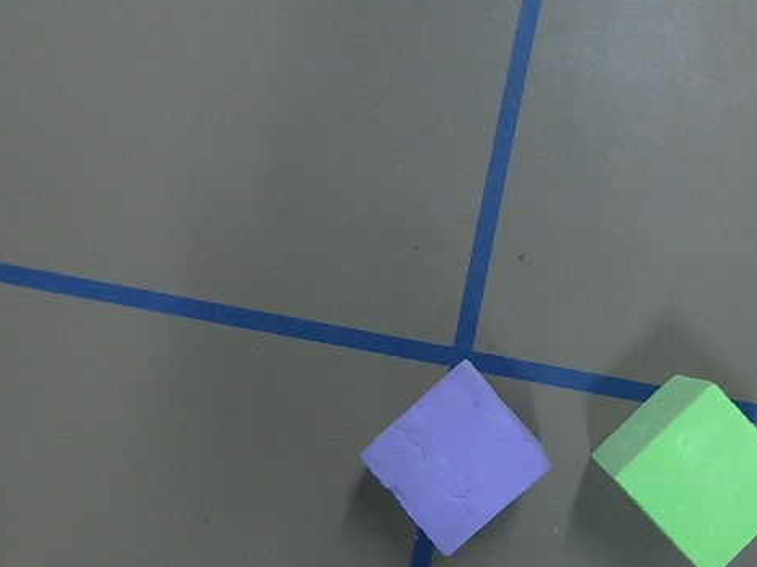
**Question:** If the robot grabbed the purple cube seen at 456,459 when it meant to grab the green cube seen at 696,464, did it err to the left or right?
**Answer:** left

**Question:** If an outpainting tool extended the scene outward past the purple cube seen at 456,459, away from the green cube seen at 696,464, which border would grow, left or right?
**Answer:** left

